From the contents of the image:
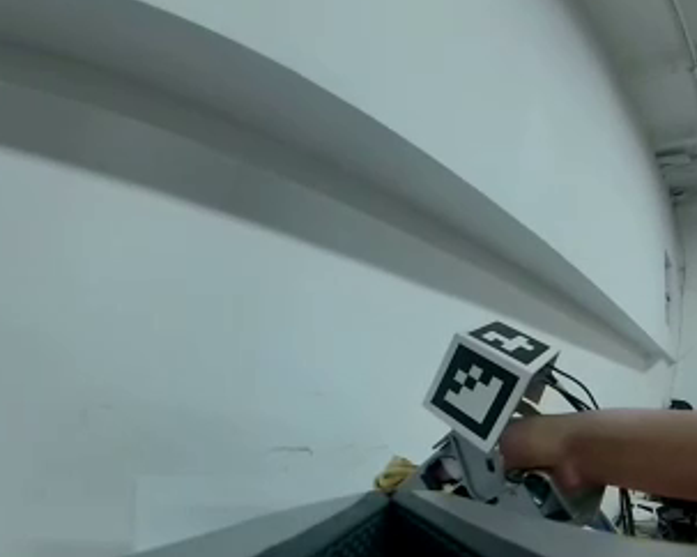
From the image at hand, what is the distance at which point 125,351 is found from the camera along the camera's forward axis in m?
0.42

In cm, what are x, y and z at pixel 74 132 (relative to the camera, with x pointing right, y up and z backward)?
(-38.2, 21.4, -41.4)

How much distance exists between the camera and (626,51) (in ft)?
4.92

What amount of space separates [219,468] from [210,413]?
89 mm

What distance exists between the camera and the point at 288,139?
569mm

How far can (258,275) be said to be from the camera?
539 millimetres

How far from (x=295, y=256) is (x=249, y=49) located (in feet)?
1.02

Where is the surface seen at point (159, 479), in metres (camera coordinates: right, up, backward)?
(-0.276, -0.279, -0.415)

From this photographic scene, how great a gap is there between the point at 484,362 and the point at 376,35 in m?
0.53

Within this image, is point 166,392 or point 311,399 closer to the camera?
point 166,392

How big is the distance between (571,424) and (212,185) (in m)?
0.54

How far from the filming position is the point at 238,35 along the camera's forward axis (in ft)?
1.26

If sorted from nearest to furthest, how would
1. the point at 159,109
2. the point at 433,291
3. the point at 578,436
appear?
the point at 578,436 → the point at 159,109 → the point at 433,291

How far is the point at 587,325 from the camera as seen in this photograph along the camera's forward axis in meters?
1.20

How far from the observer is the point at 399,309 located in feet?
2.24

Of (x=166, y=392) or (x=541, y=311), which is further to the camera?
(x=541, y=311)

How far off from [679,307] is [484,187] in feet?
8.71

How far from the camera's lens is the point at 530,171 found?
28.17 inches

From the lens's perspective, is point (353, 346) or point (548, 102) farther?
point (548, 102)

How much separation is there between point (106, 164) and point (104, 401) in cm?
32.4

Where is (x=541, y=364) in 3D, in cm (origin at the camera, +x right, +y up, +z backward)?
(13.3, -5.7, -21.3)

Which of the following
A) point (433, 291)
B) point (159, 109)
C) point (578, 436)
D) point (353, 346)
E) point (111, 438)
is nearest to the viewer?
point (578, 436)

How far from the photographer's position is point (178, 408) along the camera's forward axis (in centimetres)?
44.9
